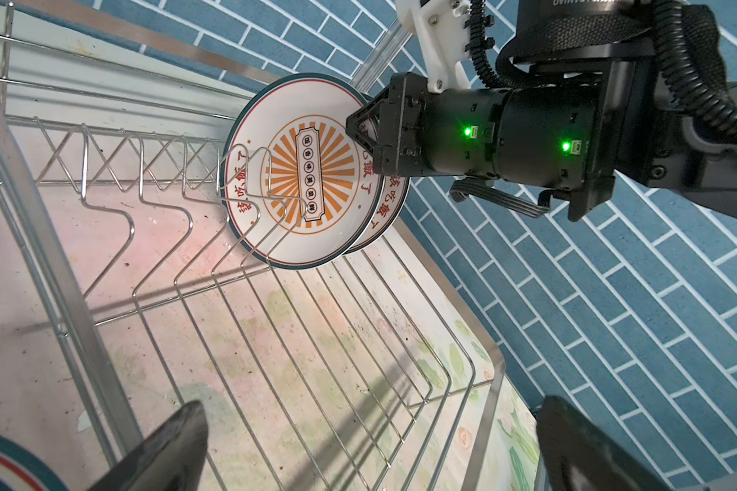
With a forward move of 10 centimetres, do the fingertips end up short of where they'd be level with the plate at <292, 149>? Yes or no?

yes

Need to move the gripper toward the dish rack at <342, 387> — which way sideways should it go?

left

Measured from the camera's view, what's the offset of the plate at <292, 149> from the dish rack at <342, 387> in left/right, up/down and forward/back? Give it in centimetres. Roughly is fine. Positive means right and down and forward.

-5, -22, 0

